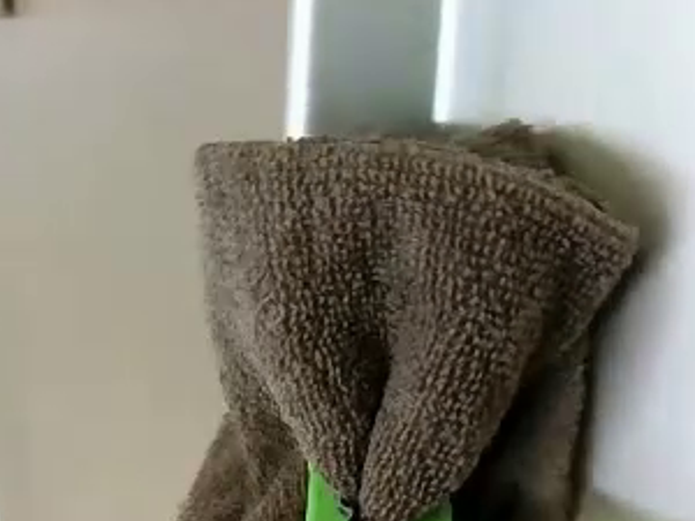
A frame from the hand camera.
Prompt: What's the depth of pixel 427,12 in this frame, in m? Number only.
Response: 0.162

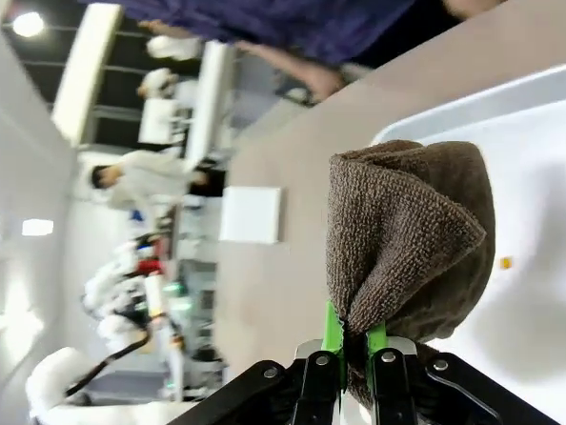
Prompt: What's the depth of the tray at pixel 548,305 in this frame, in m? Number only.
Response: 0.192

